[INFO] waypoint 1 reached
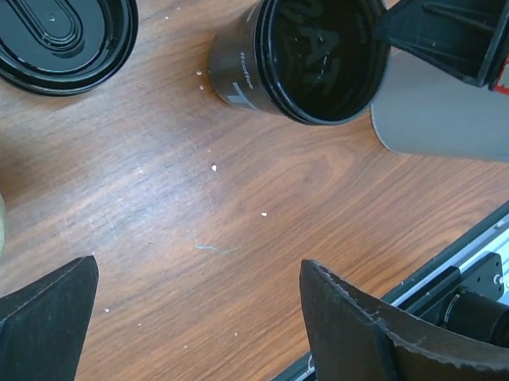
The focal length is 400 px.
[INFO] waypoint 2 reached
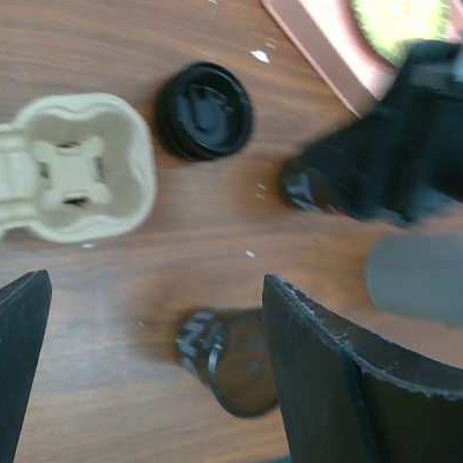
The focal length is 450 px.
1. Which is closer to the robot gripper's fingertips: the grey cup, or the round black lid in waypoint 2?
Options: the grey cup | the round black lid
the round black lid
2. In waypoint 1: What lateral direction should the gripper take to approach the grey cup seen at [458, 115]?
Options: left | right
right
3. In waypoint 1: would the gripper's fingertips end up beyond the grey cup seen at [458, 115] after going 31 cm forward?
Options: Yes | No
Yes
